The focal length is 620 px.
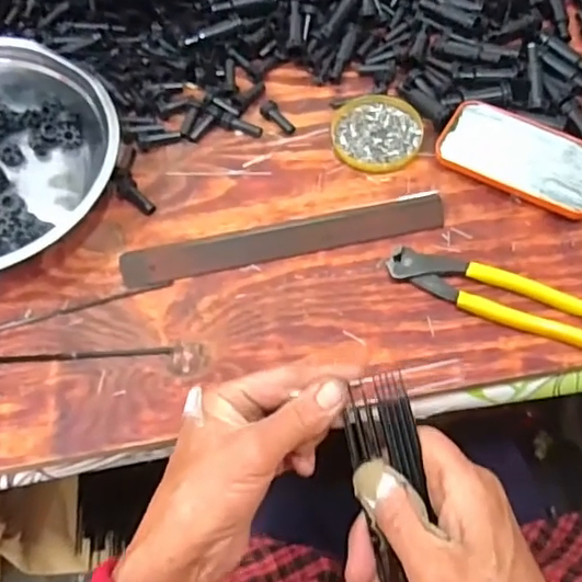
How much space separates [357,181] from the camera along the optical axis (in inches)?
21.49

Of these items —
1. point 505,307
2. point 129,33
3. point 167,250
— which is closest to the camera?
point 505,307

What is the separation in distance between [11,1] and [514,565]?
689 mm

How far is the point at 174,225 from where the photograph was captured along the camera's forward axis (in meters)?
0.547

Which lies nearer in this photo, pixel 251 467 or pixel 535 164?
pixel 251 467

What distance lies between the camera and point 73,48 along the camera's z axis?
0.631 metres

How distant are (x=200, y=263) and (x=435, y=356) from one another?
20.4 centimetres

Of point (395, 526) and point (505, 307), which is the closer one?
point (395, 526)

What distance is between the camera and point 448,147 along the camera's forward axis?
1.779 ft

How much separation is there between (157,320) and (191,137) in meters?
0.186

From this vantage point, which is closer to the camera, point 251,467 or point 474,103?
point 251,467

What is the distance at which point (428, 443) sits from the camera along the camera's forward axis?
0.343m

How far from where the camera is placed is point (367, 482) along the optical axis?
1.108 ft

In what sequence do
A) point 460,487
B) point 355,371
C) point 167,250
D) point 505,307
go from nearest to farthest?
point 460,487 < point 355,371 < point 505,307 < point 167,250

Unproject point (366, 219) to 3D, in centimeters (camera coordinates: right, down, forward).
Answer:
(6.4, -6.0, 51.3)

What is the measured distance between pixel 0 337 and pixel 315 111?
1.099 feet

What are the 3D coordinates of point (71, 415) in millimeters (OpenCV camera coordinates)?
(-158, 89, 479)

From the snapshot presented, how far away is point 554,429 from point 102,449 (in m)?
0.936

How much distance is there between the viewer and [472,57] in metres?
0.576

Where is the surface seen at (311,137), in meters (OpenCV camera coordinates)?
(0.020, -0.145, 0.574)

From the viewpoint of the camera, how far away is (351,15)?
2.007 feet

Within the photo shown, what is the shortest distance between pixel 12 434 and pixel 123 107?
0.308 metres

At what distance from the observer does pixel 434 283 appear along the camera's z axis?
48.9 cm
